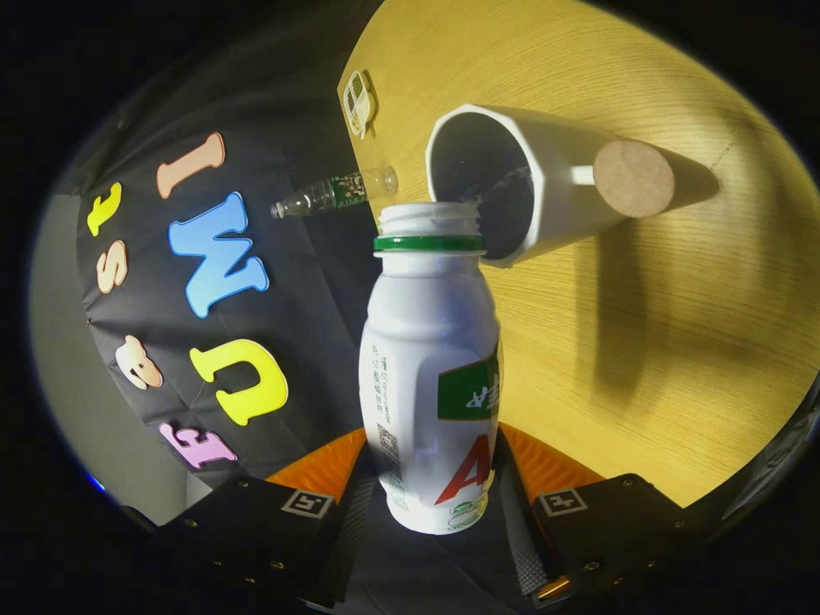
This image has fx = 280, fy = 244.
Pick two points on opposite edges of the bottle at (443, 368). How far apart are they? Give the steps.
Actual size ≈ 4.9 cm
Edge pixels: (359, 367), (497, 369)
Apparent size = √((497 − 359)² + (369 − 367)²) = 138 px
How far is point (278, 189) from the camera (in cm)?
63.4
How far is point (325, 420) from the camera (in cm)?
79.0
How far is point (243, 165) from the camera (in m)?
0.558
